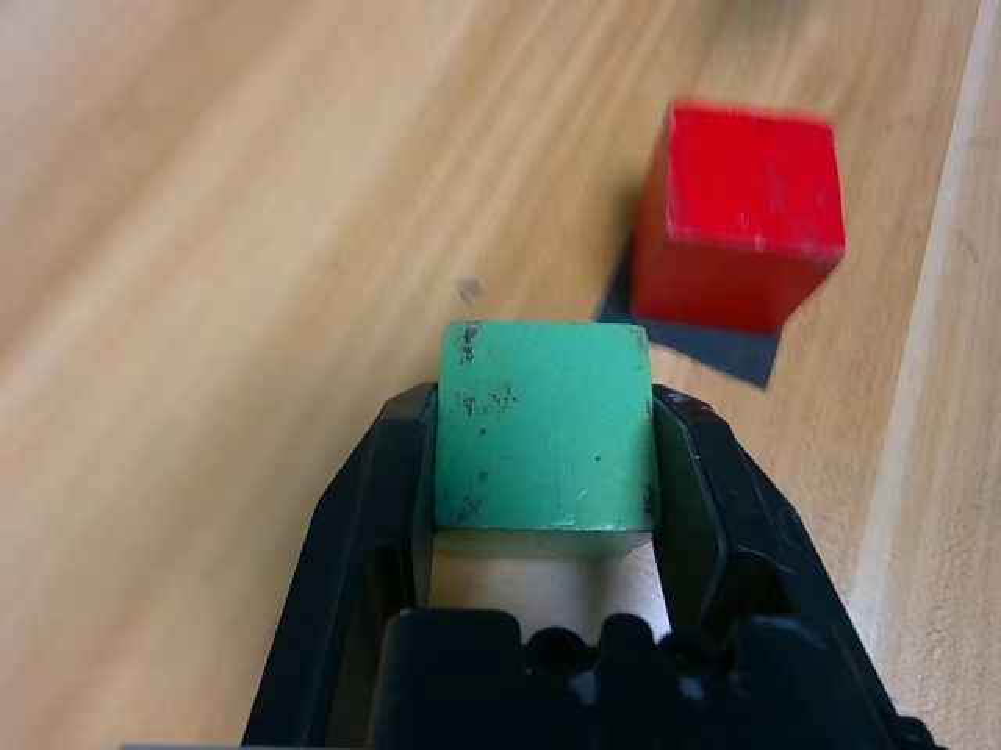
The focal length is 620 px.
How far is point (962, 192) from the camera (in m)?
0.182
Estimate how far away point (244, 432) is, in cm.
15.6
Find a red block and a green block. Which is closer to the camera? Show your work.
Red block: at (739, 222), depth ≈ 13.4 cm
Green block: at (548, 452), depth ≈ 10.9 cm
Compare the depths: 10.9 < 13.4
Closer to the camera: green block
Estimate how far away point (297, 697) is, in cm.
6.1
